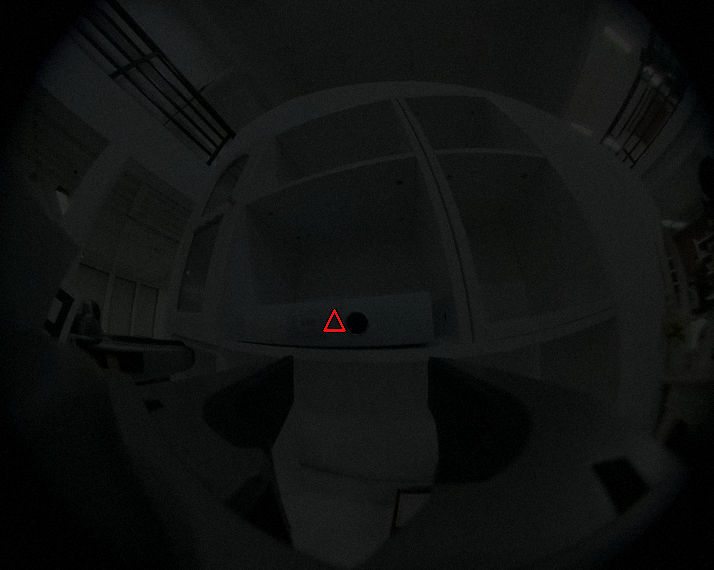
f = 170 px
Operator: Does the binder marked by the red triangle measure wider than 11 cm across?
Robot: No
